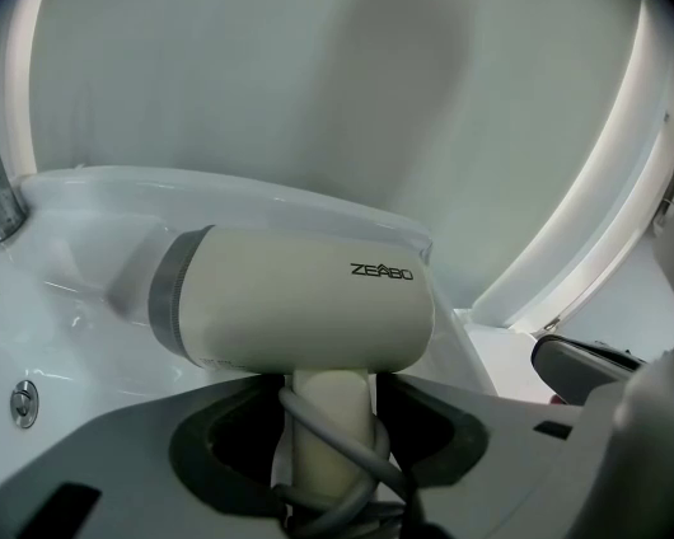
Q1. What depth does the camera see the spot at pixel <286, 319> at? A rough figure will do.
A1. 6 centimeters

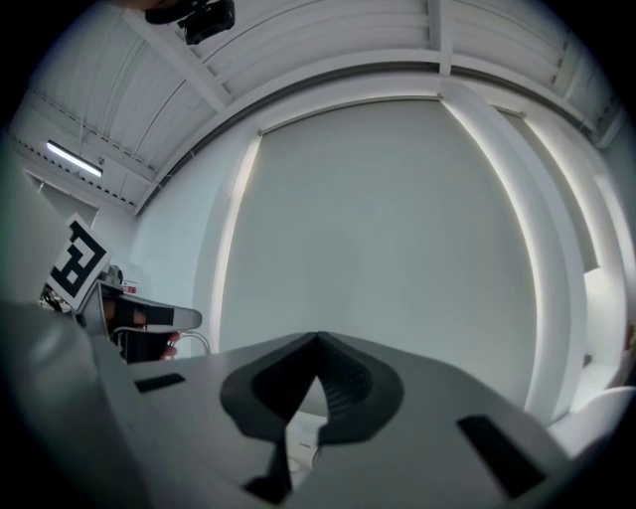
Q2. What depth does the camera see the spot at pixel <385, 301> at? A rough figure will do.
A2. 48 centimeters

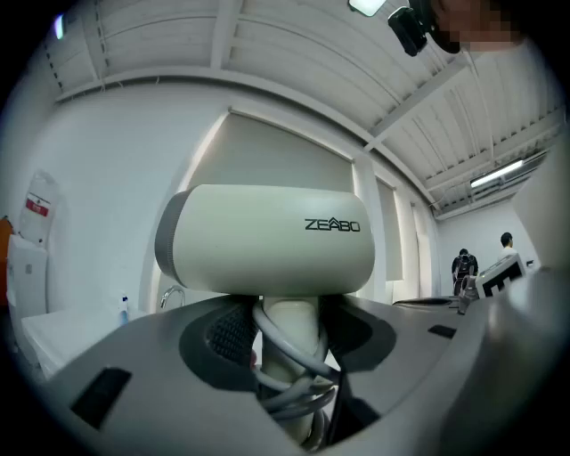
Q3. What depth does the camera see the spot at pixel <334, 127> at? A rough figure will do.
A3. 134 centimeters

